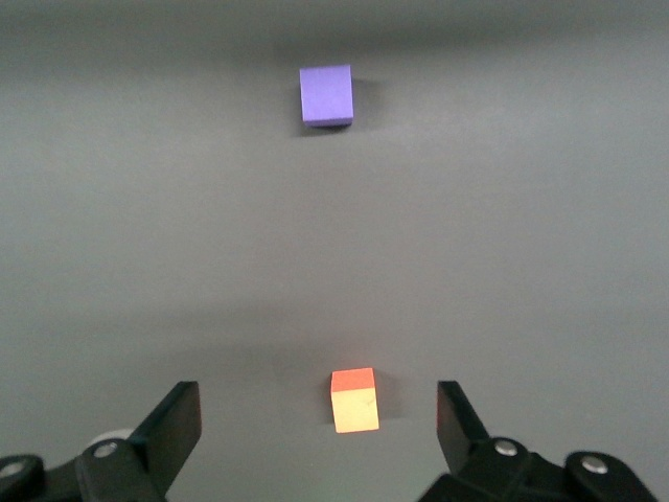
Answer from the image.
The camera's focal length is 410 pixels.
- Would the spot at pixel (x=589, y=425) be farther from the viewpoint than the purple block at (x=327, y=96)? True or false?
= True
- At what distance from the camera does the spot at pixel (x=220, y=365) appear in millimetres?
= 607
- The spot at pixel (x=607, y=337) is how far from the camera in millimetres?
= 586
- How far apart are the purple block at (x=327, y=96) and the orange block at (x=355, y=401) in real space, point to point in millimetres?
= 396
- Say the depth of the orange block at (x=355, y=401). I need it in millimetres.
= 549
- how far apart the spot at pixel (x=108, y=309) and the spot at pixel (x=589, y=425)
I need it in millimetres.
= 746
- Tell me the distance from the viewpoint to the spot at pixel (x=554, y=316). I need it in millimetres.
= 583
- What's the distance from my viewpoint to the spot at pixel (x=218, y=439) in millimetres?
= 629
